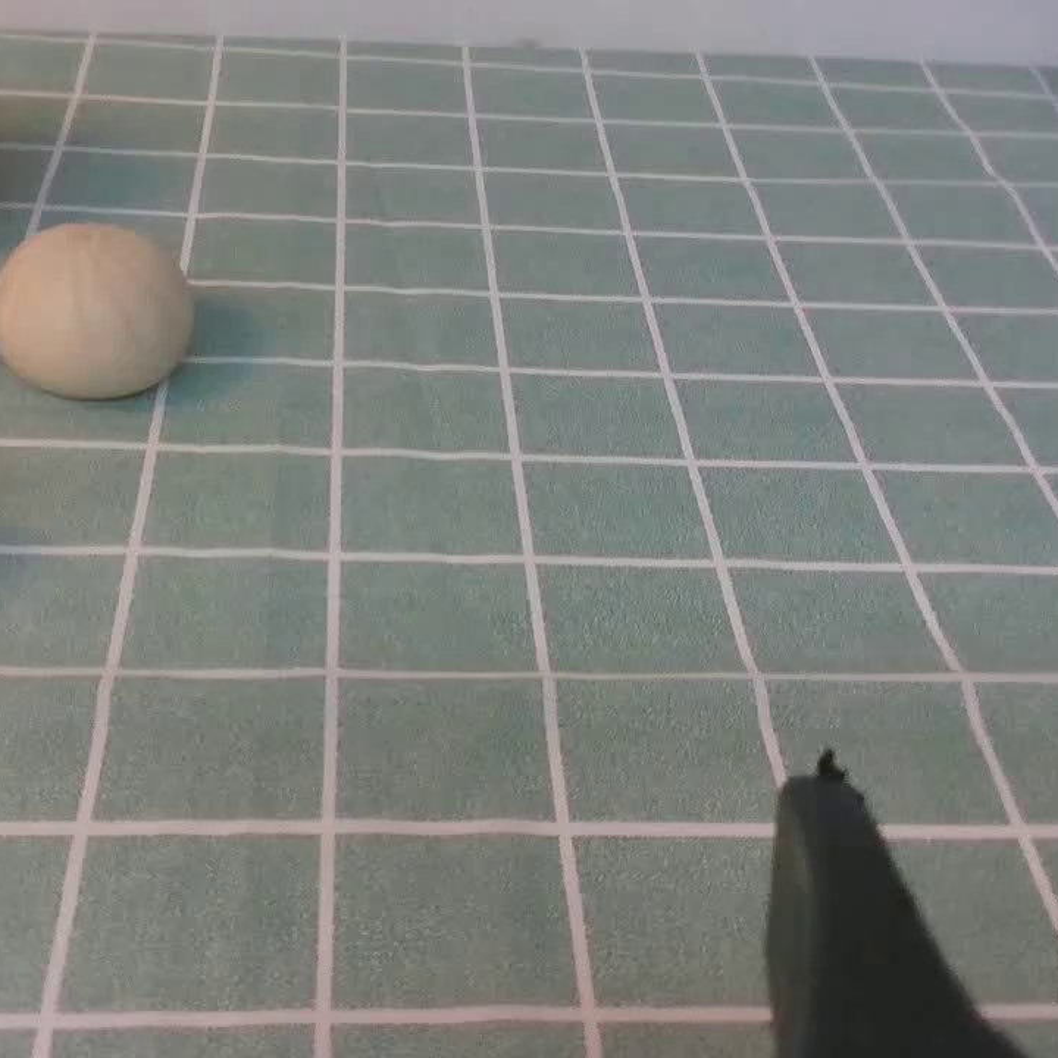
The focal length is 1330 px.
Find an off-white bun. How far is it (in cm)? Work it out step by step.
Position in the image: (90, 310)
Edges: (91, 225), (91, 398)
Apparent size = 398 − 225 = 173 px
Actual size ≈ 4.6 cm
Distance from the camera = focal length × actual size / apparent size = 1330 × 4.6 / 173 = 35.4 cm
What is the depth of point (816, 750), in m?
0.295
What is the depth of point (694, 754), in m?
0.291
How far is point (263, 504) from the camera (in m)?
0.340
